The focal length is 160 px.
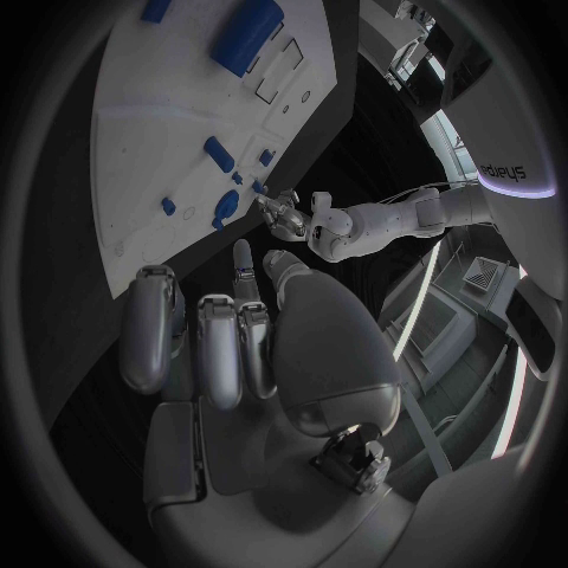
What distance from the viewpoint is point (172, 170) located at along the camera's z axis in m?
0.123

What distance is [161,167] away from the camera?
109 millimetres

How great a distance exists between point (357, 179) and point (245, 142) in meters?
1.423

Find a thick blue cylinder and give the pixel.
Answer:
(245,28)

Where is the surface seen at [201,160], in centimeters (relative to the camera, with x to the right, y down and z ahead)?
(-9.0, -11.3, 15.0)

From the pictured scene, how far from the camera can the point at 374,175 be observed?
1236mm

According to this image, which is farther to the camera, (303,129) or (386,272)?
(386,272)

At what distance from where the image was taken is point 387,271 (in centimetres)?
151.9

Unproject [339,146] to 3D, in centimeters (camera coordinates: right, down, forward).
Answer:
(48.8, -91.7, 109.1)

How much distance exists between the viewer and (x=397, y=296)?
9.394 ft

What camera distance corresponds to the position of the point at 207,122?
117 mm

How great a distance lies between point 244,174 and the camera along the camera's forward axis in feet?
0.889

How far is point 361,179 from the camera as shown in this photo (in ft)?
4.118

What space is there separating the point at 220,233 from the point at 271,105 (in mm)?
287

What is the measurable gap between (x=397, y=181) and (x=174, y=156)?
178.3cm

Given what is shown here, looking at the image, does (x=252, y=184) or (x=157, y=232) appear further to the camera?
(x=252, y=184)

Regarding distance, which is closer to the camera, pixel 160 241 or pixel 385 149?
pixel 160 241

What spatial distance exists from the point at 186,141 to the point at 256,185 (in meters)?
0.239
